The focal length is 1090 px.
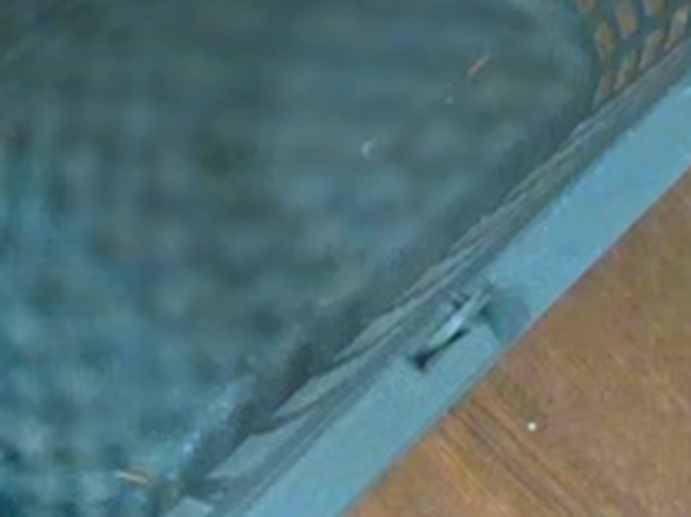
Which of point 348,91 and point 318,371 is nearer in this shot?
point 318,371

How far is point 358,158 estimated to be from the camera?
524 mm

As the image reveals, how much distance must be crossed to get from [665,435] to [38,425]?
29.8 centimetres

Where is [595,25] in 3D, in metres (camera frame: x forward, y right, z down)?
(0.536, 0.124, -0.115)

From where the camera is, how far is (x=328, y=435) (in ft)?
0.756

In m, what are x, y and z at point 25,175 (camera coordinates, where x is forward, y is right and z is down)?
(0.506, -0.146, -0.038)

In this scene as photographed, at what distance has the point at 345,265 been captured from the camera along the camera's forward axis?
1.672 feet

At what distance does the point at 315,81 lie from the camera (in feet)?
1.748

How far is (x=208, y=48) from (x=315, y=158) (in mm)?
75

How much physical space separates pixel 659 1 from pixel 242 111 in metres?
0.200

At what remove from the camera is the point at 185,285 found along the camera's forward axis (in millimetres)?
500

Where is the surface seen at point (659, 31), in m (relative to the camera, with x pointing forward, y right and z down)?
(0.482, 0.140, -0.101)

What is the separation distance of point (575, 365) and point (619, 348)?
0.082 feet

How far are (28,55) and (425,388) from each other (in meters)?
0.354

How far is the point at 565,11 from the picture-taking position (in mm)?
547

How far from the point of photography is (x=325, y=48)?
538 mm

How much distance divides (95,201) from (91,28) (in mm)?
87

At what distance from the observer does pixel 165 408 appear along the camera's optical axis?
484 millimetres

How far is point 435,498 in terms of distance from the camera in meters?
0.508
